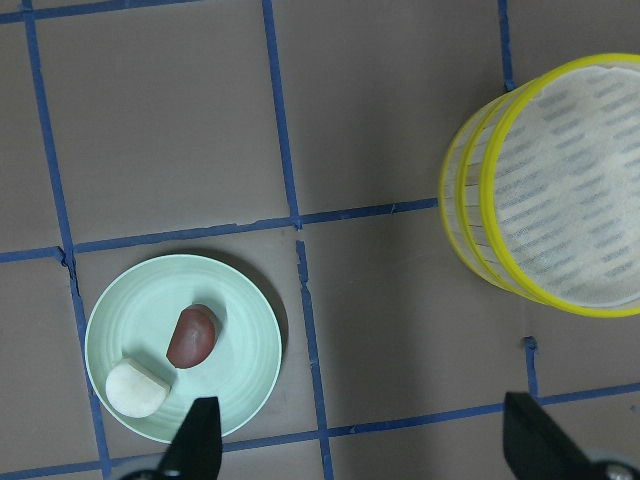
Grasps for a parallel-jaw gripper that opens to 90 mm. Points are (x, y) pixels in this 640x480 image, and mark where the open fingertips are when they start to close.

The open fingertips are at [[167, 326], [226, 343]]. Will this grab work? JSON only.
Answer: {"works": true}

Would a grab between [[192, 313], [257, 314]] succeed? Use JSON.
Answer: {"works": false, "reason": "finger_hits_object"}

